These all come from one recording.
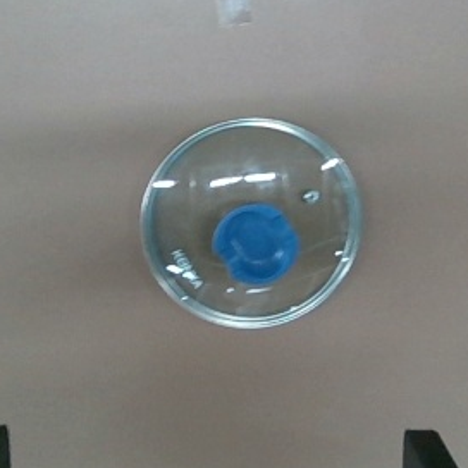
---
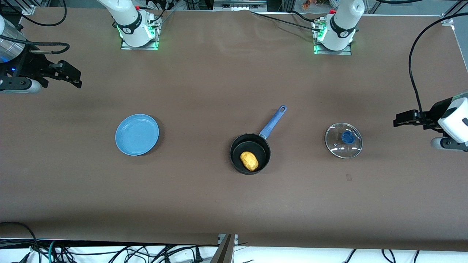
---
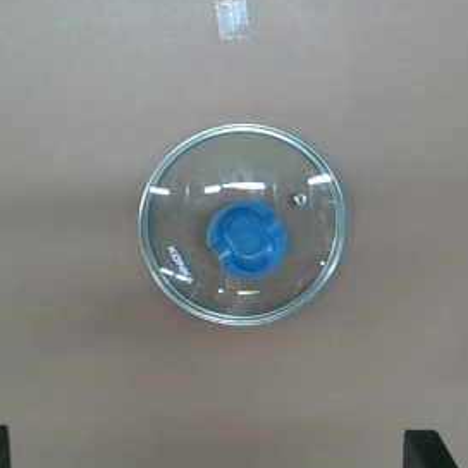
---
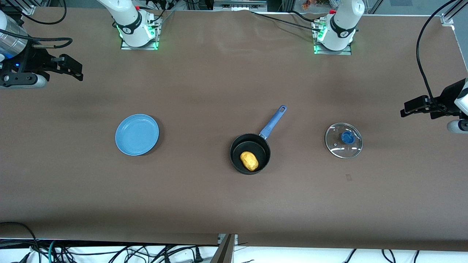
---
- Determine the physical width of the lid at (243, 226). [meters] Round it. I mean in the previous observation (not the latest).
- Looks like 0.17m.
